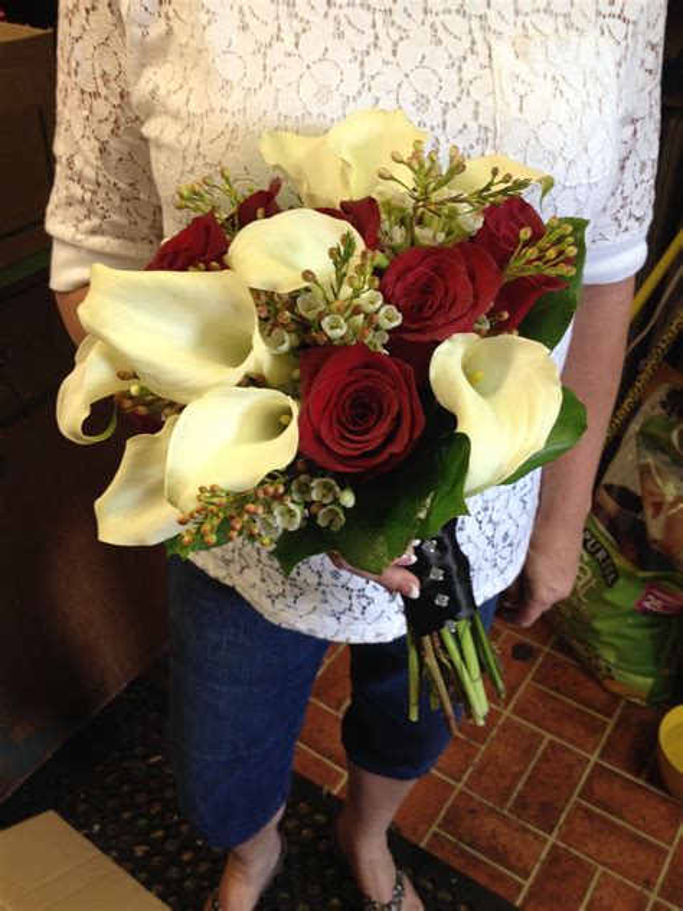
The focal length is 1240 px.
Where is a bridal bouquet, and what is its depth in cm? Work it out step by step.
Position in the image: (339, 365)
Opposite edges: (101, 538), (551, 183)
Size in the image = √((551 − 101)² + (538 − 183)²) = 573 px
Physical size ≈ 29.5 cm
Distance = focal length × physical size ÷ size in the image = 1240 × 29.5 ÷ 573 = 63.8 cm
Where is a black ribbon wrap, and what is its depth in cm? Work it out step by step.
Position in the image: (440, 584)
Opposite edges: (434, 632), (448, 522)
Size in the image = √((448 − 434)² + (632 − 522)²) = 111 px
Physical size ≈ 6.7 cm
Distance = focal length × physical size ÷ size in the image = 1240 × 6.7 ÷ 111 = 74.8 cm
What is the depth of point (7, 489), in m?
1.105
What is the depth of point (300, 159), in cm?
67.8
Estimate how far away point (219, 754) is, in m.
0.948
